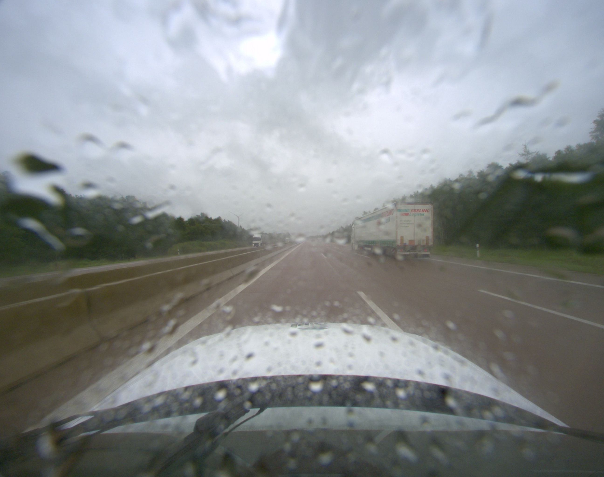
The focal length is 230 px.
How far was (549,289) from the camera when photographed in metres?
6.43

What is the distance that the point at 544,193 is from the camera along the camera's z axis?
2679 centimetres

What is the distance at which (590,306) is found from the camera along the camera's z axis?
4.84 metres

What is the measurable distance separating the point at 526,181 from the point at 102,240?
245 feet

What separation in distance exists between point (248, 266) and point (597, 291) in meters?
12.3

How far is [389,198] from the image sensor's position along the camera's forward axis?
14.8m

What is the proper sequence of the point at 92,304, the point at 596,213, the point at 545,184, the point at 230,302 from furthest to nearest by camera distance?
the point at 545,184 → the point at 596,213 → the point at 230,302 → the point at 92,304

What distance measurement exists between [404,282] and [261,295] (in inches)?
193

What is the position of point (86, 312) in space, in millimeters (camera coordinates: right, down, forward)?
(-3242, 1104, 3340)

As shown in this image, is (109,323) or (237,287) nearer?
(109,323)

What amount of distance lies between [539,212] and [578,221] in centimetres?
326

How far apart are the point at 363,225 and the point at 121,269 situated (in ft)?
70.5

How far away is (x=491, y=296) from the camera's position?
575 cm

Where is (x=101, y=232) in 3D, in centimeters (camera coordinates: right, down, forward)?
(-4331, -107, 4791)

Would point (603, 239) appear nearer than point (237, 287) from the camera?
No

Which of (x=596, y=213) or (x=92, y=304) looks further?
(x=596, y=213)

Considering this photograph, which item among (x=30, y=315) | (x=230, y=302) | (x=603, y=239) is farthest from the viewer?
(x=603, y=239)

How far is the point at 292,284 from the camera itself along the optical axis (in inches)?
303

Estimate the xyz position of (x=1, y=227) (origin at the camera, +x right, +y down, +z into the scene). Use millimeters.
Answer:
(-15167, -492, 11268)

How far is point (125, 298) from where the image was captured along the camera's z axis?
408 centimetres

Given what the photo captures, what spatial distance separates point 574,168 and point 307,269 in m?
31.7

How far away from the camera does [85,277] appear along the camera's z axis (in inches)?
223

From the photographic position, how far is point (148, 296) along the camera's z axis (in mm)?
4611
